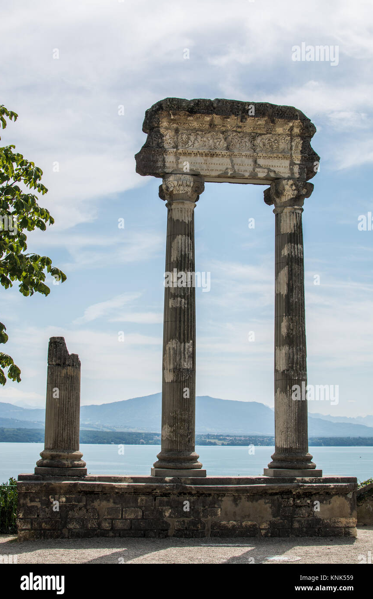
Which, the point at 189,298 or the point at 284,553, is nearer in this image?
the point at 284,553

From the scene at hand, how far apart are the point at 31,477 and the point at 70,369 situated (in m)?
2.89

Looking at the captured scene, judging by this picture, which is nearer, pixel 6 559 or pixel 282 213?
pixel 6 559

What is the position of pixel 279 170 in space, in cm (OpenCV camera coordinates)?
(258, -359, 1979)

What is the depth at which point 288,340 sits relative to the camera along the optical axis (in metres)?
19.1

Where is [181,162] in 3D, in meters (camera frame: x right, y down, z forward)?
(-0.12, -3.71, 19.24)

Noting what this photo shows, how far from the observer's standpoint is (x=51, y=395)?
18561mm

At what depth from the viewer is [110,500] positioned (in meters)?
17.4

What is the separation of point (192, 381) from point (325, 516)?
4.78 meters

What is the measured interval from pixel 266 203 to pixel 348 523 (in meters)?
9.00

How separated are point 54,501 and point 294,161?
11.0 metres

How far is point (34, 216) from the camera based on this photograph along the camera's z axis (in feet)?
56.2

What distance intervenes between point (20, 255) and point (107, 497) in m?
6.25

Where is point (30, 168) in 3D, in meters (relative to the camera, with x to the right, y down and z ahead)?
(-3.74, -3.13, 17.09)

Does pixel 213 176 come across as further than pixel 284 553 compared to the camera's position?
Yes

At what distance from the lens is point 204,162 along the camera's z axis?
63.5 ft

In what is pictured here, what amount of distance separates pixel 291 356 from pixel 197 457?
3642 millimetres

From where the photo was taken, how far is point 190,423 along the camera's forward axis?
18.3 metres

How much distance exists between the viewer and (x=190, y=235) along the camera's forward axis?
19.0 meters

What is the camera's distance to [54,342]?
1900 centimetres

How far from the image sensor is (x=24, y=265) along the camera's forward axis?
53.3 ft
